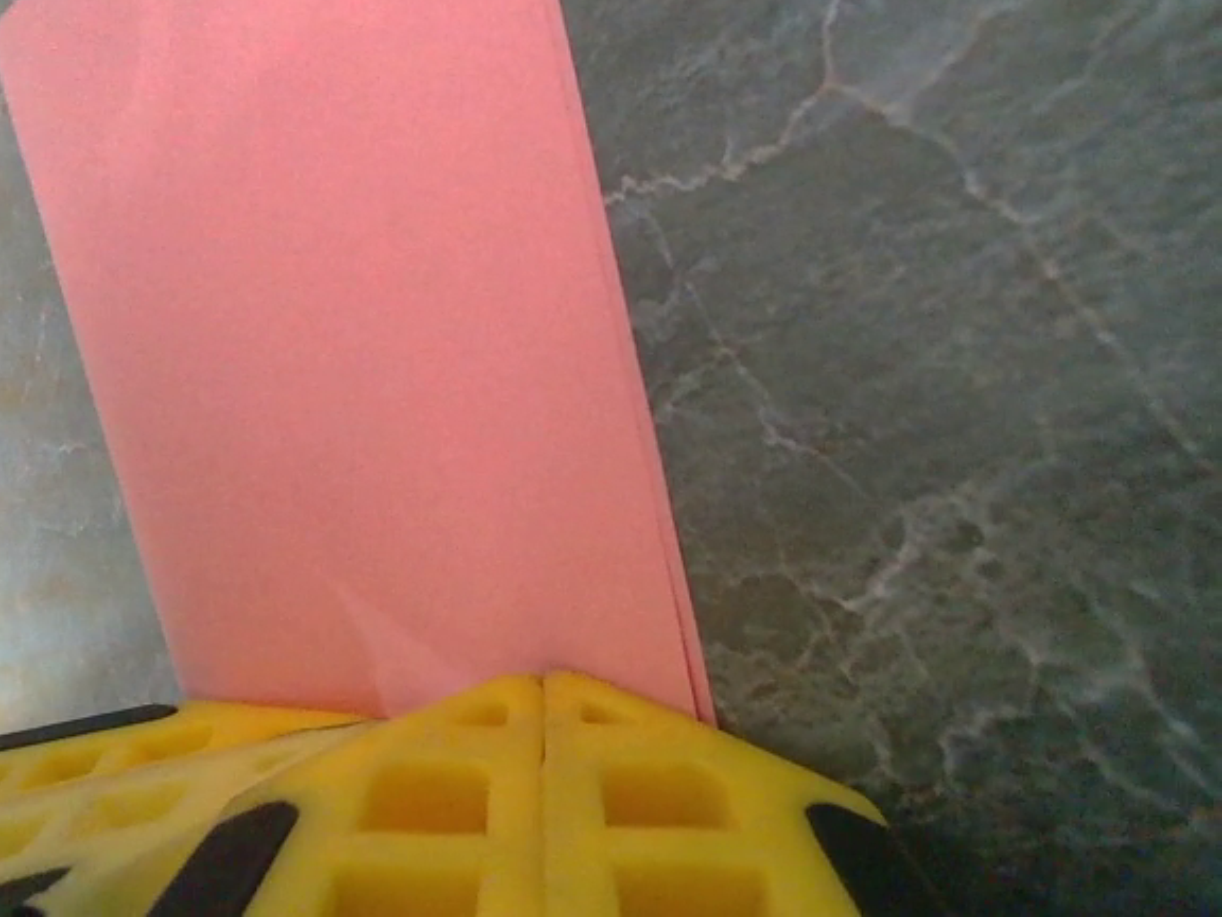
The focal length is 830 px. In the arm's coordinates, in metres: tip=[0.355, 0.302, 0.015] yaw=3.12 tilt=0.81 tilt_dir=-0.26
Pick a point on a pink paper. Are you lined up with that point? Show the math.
Pink paper: at (300, 122)
Going straight down, the gripper lands at: (557, 711)
Gap right in the picture ~ -0.041 m
Gap up in the picture ~ 0.065 m
Picture right, in the arm's axes = (cos(yaw), sin(yaw)) = (cos(3.12), sin(3.12)) = (-1.000, 0.022)
Picture up, in the arm's axes = (-sin(yaw), cos(yaw)) = (-0.022, -1.000)
Move = gap right * picture right + gap up * picture up = -0.041 * (-1.000, 0.022) + 0.065 * (-0.022, -1.000) = (0.040, -0.066) m
Goal = tip + move = (0.355, 0.302) + (0.040, -0.066) = (0.395, 0.236) m
Length of the move = sqrt(0.040**2 + (-0.066)**2) = 0.077 m
Lined up (within 0.02 m)? 0.077 >= 0.02, so no
